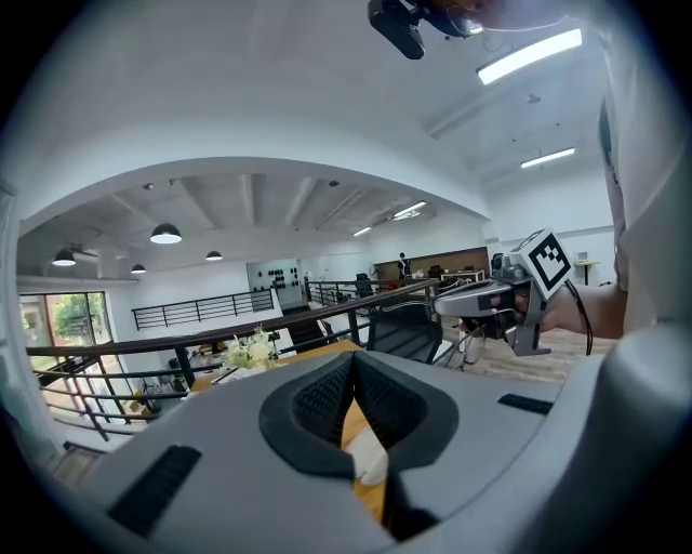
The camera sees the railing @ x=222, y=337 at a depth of 0.9 m.
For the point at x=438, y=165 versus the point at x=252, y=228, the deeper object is the point at x=252, y=228.
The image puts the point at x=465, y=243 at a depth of 4.9 m.
